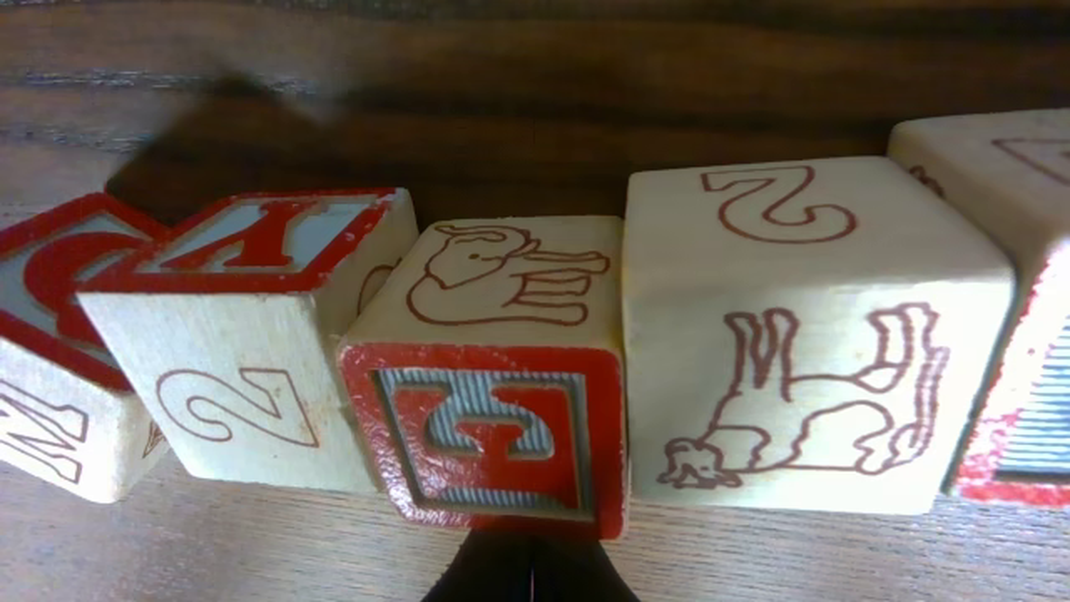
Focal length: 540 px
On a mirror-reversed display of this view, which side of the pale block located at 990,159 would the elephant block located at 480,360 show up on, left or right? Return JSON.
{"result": "right"}
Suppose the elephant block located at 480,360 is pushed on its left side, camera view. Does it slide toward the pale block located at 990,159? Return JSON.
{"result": "yes"}
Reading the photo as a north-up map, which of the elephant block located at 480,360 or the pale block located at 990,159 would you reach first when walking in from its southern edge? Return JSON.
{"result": "the elephant block"}
